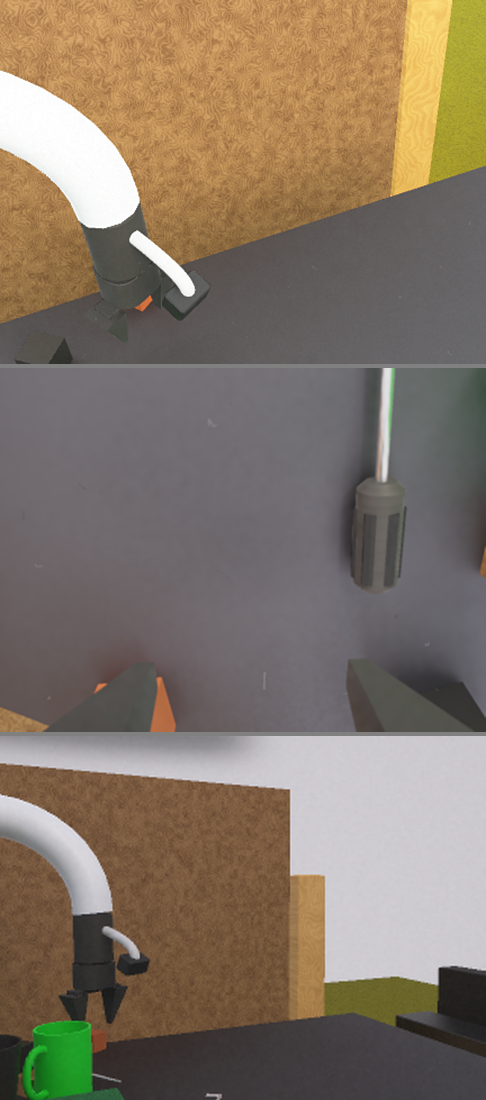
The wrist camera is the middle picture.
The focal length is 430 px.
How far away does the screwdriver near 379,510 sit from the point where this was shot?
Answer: 148mm
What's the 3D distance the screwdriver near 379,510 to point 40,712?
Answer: 184mm
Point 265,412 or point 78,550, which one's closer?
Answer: Point 265,412
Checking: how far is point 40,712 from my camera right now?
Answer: 212mm
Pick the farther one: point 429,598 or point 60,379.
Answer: Point 429,598
